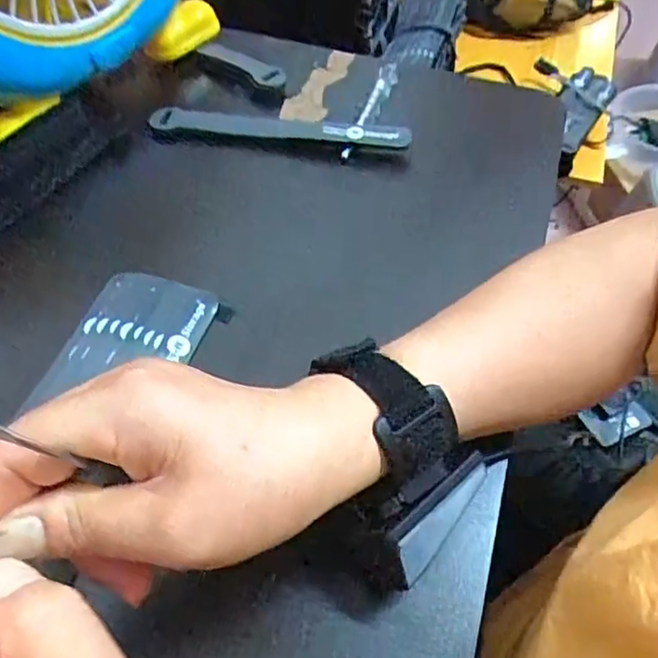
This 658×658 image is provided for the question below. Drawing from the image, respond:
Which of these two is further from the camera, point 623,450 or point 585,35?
point 585,35

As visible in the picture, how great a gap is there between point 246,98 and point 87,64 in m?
0.123

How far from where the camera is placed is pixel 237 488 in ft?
0.656

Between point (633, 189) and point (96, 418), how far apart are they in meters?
1.215

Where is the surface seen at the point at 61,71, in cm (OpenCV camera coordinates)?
(-19.3, -18.5, 44.4)

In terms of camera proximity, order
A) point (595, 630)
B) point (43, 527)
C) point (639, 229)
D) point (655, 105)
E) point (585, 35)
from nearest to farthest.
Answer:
1. point (43, 527)
2. point (595, 630)
3. point (639, 229)
4. point (585, 35)
5. point (655, 105)

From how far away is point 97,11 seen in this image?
0.435 m

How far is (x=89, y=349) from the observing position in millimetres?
351

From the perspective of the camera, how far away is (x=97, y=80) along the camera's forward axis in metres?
0.455

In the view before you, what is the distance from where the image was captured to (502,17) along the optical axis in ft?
3.262

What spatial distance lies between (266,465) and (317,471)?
0.021m

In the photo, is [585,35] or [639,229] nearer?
[639,229]

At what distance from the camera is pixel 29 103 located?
1.499ft

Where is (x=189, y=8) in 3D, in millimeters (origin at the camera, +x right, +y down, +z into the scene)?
(-116, -266, 513)

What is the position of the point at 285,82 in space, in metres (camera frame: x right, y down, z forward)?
(-0.035, -0.200, 0.499)

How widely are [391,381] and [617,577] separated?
108 mm

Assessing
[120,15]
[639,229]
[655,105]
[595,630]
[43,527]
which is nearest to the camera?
[43,527]

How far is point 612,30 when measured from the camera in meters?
1.118

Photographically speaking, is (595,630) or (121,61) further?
(121,61)

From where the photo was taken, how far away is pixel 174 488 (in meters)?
0.197

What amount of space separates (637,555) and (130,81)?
0.459 m

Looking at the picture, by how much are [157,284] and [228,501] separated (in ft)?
0.701

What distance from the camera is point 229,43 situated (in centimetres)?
53.3
